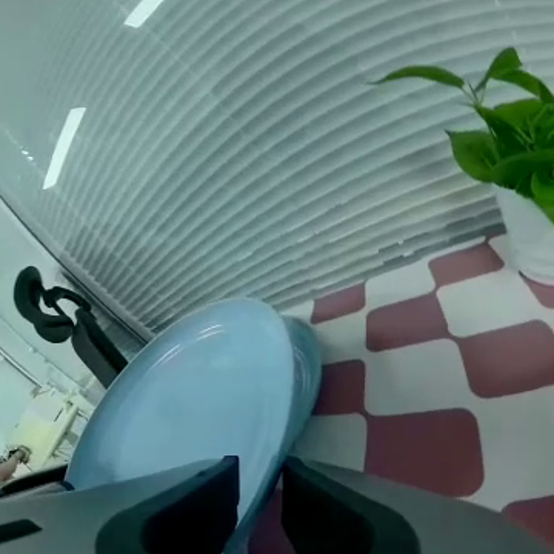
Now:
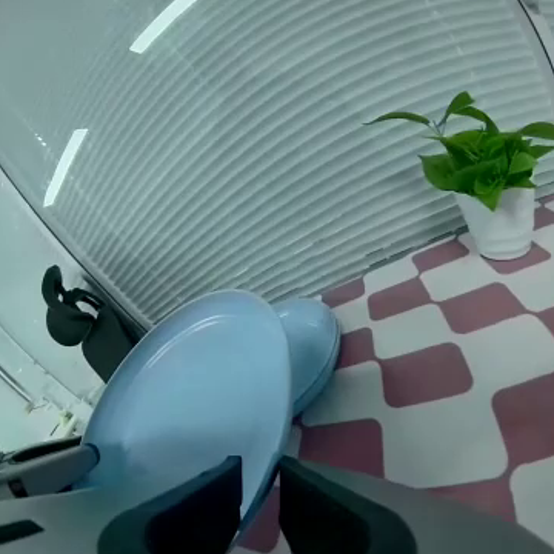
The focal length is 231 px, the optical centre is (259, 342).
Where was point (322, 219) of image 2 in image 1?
[317, 209]
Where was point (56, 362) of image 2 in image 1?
[53, 352]
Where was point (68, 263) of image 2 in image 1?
[47, 262]
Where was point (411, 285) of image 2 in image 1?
[425, 305]
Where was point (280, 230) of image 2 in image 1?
[266, 222]
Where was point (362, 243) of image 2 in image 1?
[367, 240]
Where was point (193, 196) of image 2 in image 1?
[163, 184]
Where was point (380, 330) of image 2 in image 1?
[378, 368]
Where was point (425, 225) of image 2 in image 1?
[448, 221]
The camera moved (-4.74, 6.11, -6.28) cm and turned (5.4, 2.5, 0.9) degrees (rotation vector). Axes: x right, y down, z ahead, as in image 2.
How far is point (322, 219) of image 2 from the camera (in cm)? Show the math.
In image 1: (317, 209)
Lens distortion: too large to triangulate
Depth ≈ 38.9 cm
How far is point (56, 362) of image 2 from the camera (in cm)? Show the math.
In image 1: (53, 352)
Lens distortion: too large to triangulate
Depth ≈ 103.5 cm
